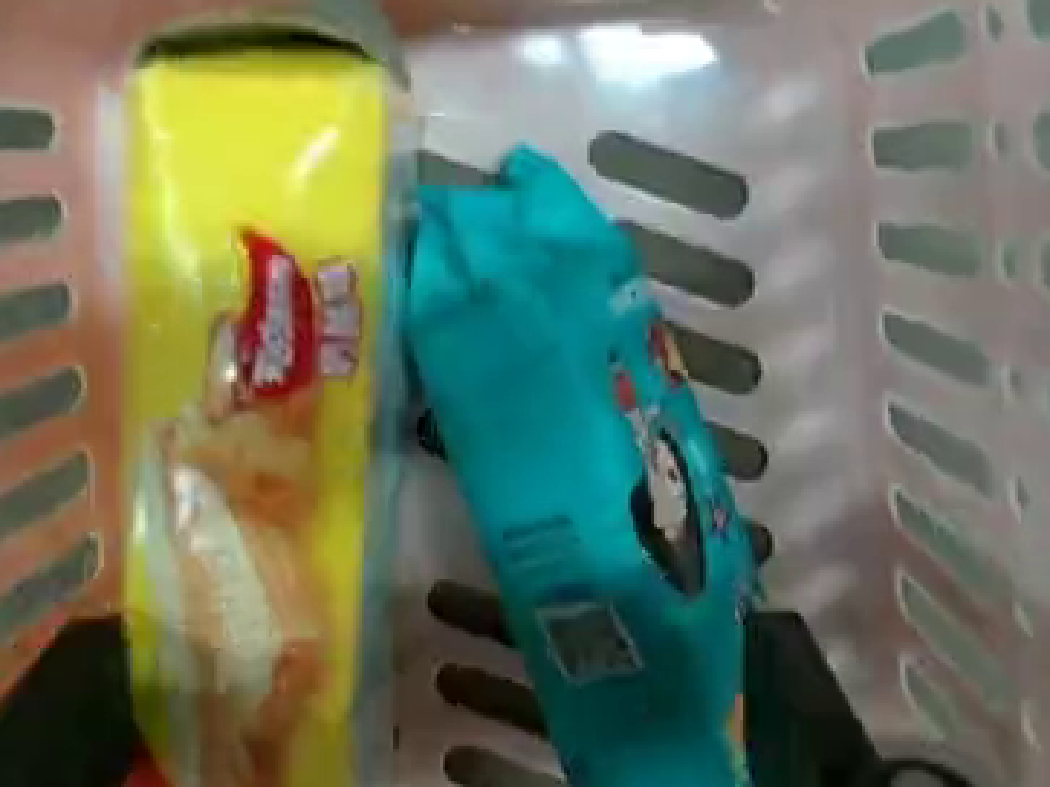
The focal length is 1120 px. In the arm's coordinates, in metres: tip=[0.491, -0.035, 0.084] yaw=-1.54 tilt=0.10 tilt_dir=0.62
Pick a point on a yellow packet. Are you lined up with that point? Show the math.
Yellow packet: at (261, 493)
Spot straight below the gripper: (471, 542)
Gap right in the image ≈ -0.021 m
Gap up in the image ≈ 0.024 m
Image right, in the arm's axes = (cos(yaw), sin(yaw)) = (cos(-1.54), sin(-1.54)) = (0.031, -1.000)
Image up, in the arm's axes = (-sin(yaw), cos(yaw)) = (1.000, 0.031)
Move = gap right × image right + gap up × image up = -0.021 × (0.031, -1.000) + 0.024 × (1.000, 0.031) = (0.023, 0.022) m
Target = tip + move = (0.491, -0.035) + (0.023, 0.022) = (0.514, -0.013) m
Distance to move = √(0.023² + 0.022²) = 0.032 m
Lined up (within 0.02 m)? 0.032 ≥ 0.02, so no
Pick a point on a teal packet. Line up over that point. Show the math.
Teal packet: at (588, 493)
Spot straight below the gripper: (471, 542)
Gap right in the image ≈ 0.020 m
Gap up in the image ≈ 0.011 m
Image right, in the arm's axes = (cos(yaw), sin(yaw)) = (cos(-1.54), sin(-1.54)) = (0.031, -1.000)
Image up, in the arm's axes = (-sin(yaw), cos(yaw)) = (1.000, 0.031)
Move = gap right × image right + gap up × image up = 0.020 × (0.031, -1.000) + 0.011 × (1.000, 0.031) = (0.012, -0.020) m
Target = tip + move = (0.491, -0.035) + (0.012, -0.020) = (0.503, -0.055) m
Distance to move = √(0.012² + (-0.020)²) = 0.023 m
Already lined up (within 0.02 m)? 0.023 ≥ 0.02, so no
